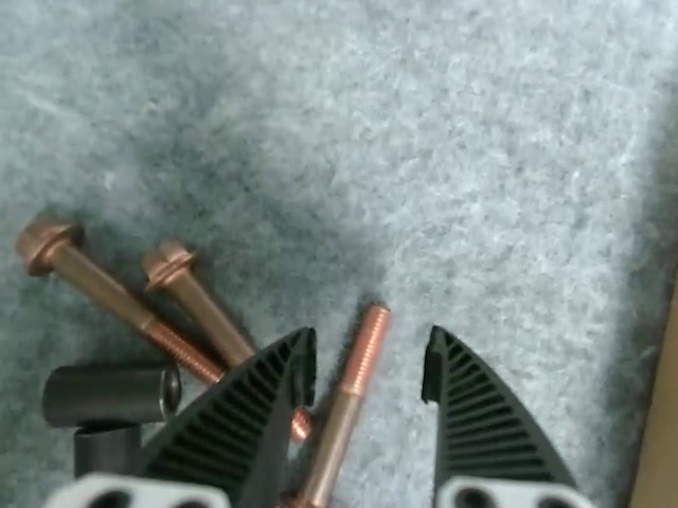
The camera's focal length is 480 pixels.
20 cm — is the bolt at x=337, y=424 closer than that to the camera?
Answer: Yes
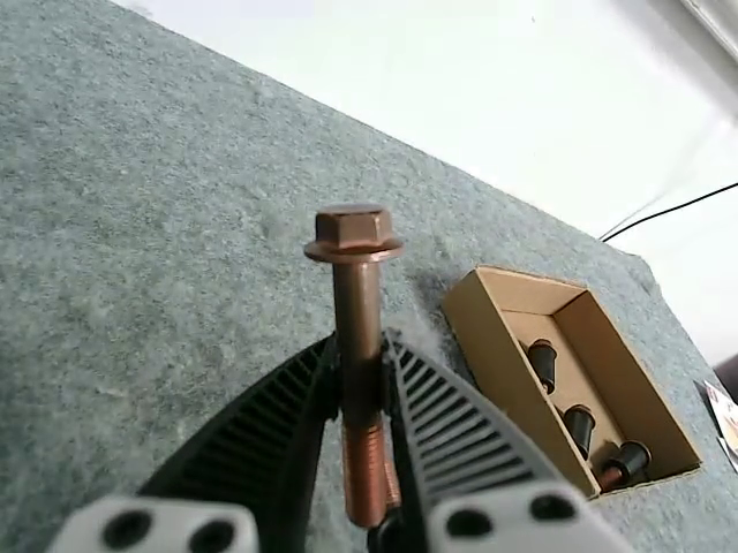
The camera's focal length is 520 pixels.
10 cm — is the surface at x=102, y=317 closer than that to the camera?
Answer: No
